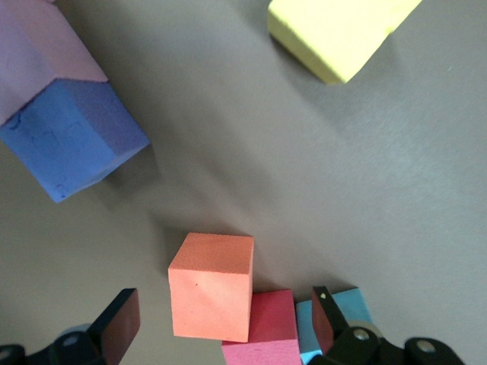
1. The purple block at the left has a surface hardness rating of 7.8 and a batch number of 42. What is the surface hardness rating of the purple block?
7.8
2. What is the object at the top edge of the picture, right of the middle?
It is a yellow block.
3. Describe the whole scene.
Several brightly coloured blocks sit on a plain grey surface, some grouped together at the left and bottom and one on its own at the top. The dark jaws of a gripper reach in from the bottom edge.
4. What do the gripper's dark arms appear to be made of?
They look like they are made of black plastic or painted metal.
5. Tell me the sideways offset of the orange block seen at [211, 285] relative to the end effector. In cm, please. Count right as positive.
-1.4
